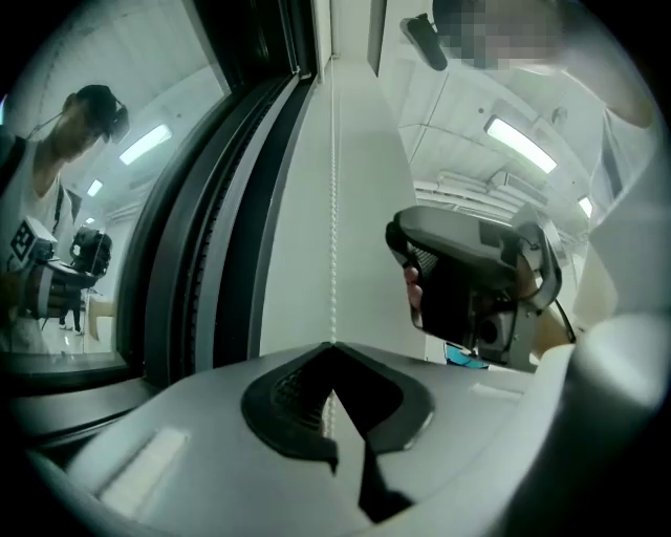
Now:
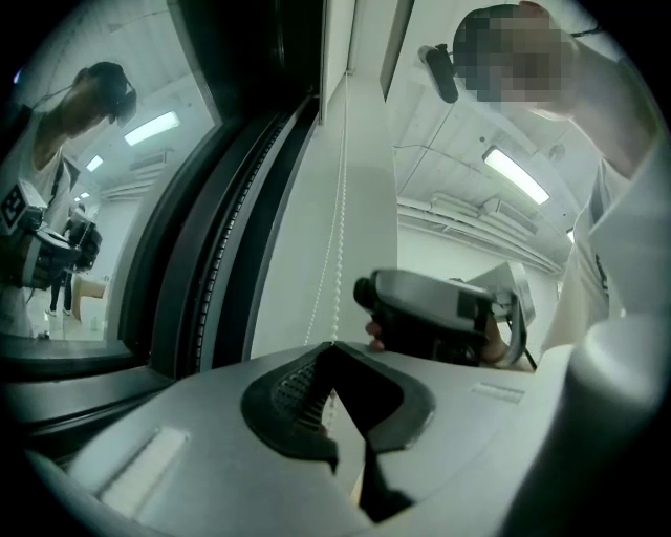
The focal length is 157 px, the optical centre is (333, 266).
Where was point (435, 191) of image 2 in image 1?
[440, 170]
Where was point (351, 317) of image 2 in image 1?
[373, 301]
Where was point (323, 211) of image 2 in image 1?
[326, 184]
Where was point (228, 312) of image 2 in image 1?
[225, 308]
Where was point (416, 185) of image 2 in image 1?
[420, 165]
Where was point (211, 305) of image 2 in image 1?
[201, 300]
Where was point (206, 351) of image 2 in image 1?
[201, 354]
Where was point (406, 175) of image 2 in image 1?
[408, 157]
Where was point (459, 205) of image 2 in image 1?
[466, 181]
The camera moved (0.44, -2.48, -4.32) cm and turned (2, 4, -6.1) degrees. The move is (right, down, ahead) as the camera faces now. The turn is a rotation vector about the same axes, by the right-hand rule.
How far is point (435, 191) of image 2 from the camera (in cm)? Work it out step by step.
Match in image 1: (440, 170)
Lens distortion: too large to triangulate
Estimated depth ≈ 189.5 cm
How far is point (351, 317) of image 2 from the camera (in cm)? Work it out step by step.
Match in image 1: (373, 301)
Lens distortion: small
Corrected for the turn = (373, 301) rotated by (-2, -4, 6.1) degrees = (358, 310)
Shift in x = 358 − 351 = 7 px, too small to triangulate
Estimated depth ≈ 25.0 cm
